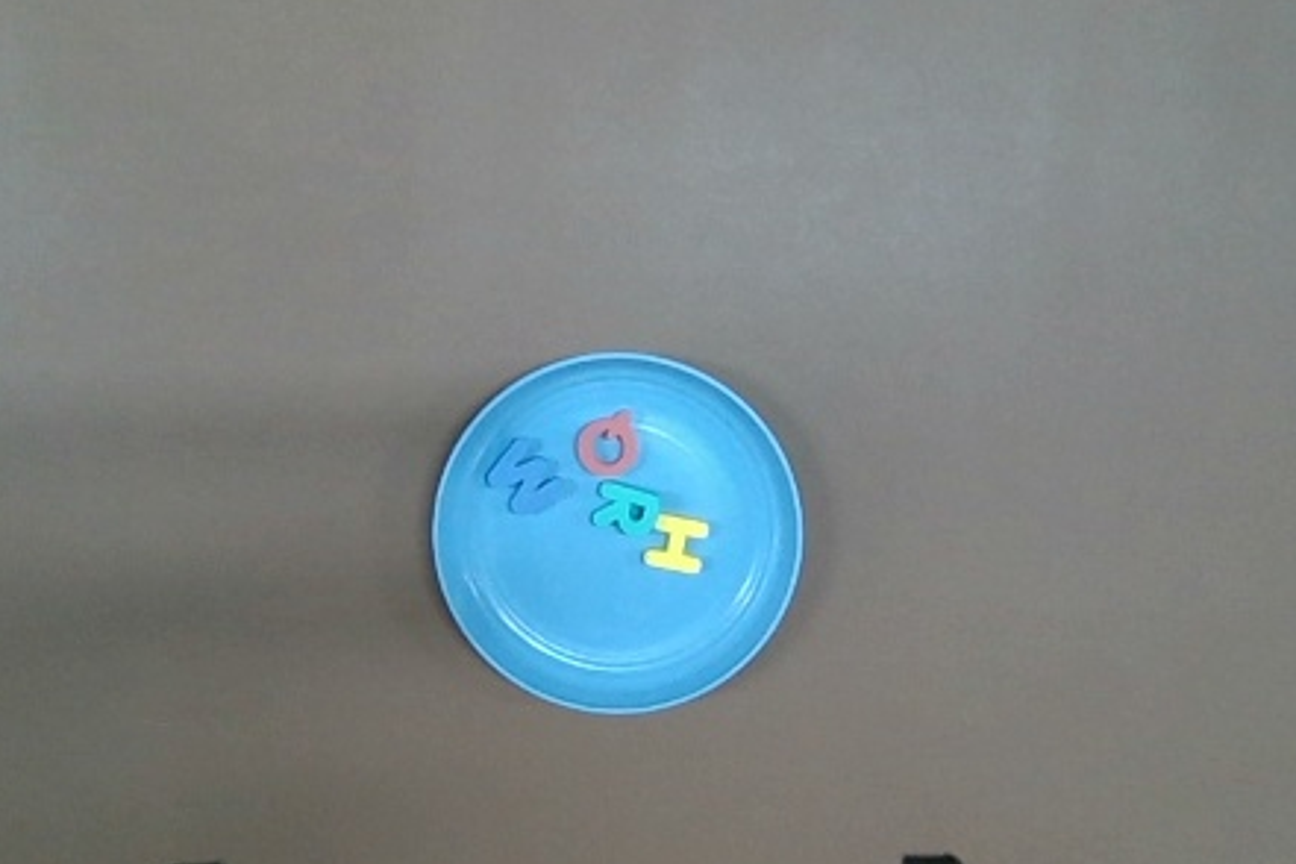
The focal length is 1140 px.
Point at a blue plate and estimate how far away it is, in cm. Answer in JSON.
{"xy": [615, 501], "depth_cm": 61.8}
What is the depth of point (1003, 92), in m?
0.59
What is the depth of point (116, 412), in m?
0.61
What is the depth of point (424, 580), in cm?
63.1
